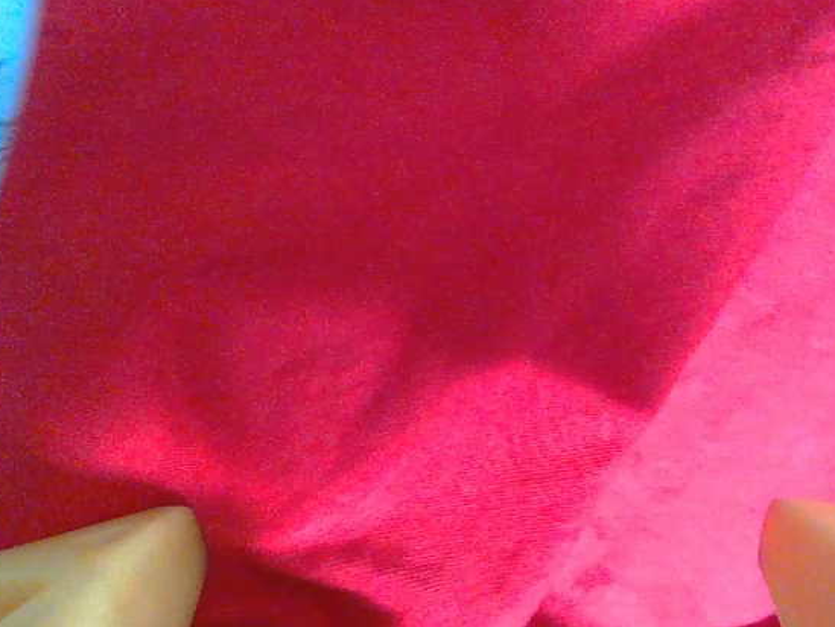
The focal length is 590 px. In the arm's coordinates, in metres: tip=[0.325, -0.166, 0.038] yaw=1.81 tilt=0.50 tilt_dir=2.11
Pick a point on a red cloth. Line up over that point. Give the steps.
Red cloth: at (469, 273)
Going straight down, the gripper lands at: (446, 488)
Error right in the image: about 0.007 m
Error up in the image: about 0.037 m
Image right, in the arm's axes = (cos(yaw), sin(yaw)) = (cos(1.81), sin(1.81)) = (-0.237, 0.972)
Image up, in the arm's axes = (-sin(yaw), cos(yaw)) = (-0.972, -0.237)
Move = error right * image right + error up * image up = 0.007 * (-0.237, 0.972) + 0.037 * (-0.972, -0.237) = (-0.038, -0.002) m
New position = tip + move = (0.325, -0.166) + (-0.038, -0.002) = (0.287, -0.168) m
Distance to move = sqrt((-0.038)^2 + (-0.002)^2) = 0.038 m
Already lined up (within 0.02 m)? 0.038 >= 0.02, so no
